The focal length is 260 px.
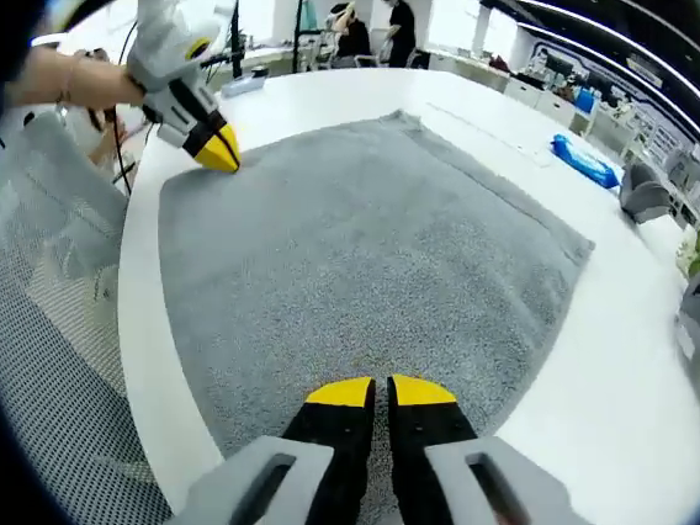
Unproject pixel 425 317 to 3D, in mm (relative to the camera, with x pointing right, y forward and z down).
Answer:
(46, 154, 34)

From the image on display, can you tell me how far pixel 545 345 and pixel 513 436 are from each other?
0.228 feet

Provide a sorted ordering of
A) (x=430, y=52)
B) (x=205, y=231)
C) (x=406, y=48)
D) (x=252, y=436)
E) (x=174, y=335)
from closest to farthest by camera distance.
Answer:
(x=252, y=436) < (x=174, y=335) < (x=205, y=231) < (x=406, y=48) < (x=430, y=52)

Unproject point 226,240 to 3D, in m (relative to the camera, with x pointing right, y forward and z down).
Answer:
(-0.101, 0.194, -0.017)

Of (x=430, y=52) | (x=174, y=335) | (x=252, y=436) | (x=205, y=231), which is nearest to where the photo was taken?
(x=252, y=436)

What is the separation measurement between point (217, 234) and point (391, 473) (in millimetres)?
209

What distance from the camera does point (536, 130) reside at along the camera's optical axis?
18.73 inches

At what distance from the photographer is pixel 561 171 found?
32.0 centimetres

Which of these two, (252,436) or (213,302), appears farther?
(213,302)

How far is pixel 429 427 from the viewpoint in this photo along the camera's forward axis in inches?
2.64

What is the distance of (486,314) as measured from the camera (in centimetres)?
15.4

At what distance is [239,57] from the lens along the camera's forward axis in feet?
2.294

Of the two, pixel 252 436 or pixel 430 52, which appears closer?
pixel 252 436

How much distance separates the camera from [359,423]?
0.234 feet

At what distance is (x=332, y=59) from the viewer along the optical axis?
6.098 feet

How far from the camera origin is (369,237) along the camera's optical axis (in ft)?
0.646

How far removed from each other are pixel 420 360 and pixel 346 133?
0.989ft

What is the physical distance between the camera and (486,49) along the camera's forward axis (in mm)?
3642

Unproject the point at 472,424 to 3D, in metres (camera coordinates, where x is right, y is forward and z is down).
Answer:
(0.064, 0.109, 0.088)

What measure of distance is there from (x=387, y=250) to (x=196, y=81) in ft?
0.828

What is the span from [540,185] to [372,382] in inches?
13.39

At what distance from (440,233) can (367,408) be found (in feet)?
0.511
